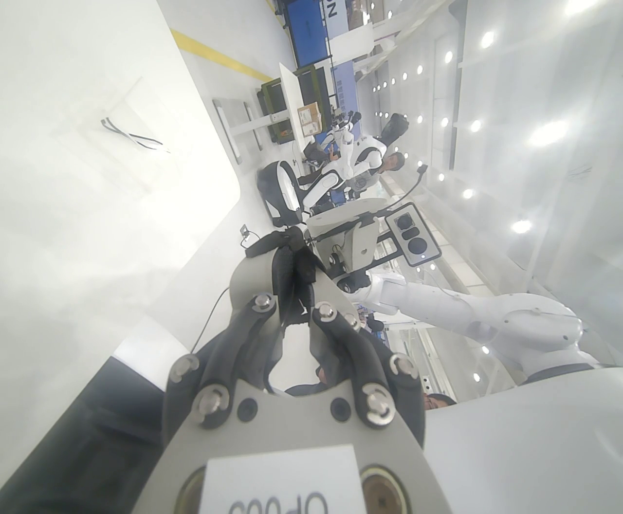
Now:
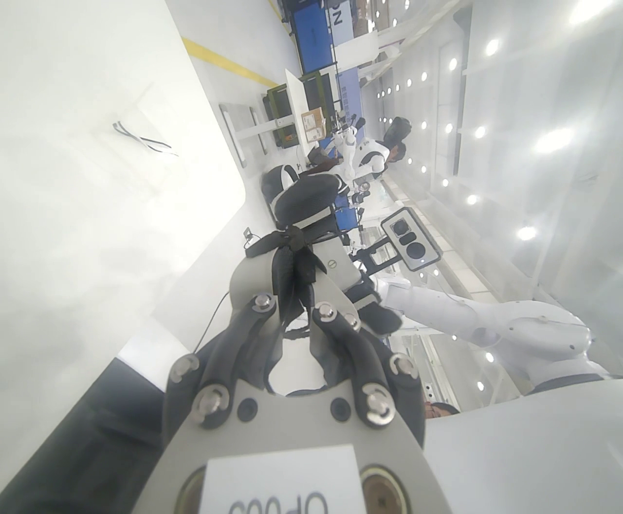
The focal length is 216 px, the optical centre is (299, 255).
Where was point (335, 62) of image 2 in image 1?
[329, 55]
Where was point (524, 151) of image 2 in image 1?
[519, 144]
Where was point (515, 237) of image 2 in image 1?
[510, 230]
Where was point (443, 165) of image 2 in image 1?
[439, 159]
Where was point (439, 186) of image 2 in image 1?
[435, 180]
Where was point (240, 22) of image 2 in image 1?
[232, 15]
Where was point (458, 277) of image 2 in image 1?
[454, 271]
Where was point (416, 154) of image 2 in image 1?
[413, 148]
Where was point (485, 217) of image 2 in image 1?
[481, 211]
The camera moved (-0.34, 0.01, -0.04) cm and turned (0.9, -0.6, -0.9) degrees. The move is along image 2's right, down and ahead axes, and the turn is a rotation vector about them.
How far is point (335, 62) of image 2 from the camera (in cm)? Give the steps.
Same point in image 1: (329, 55)
Lens distortion: small
With the camera's turn undone = (329, 55) rotated by (-0.9, 0.6, 0.9) degrees = (334, 61)
Shift in x = 334 − 335 = -1 px, too small to triangulate
Depth ≈ 481.8 cm
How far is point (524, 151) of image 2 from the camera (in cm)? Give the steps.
Same point in image 1: (519, 144)
Lens distortion: small
With the camera's turn undone = (519, 144) rotated by (-0.9, 0.6, 0.9) degrees = (524, 151)
Shift in x = 524 − 524 = 0 px, too small to triangulate
Depth ≈ 356.6 cm
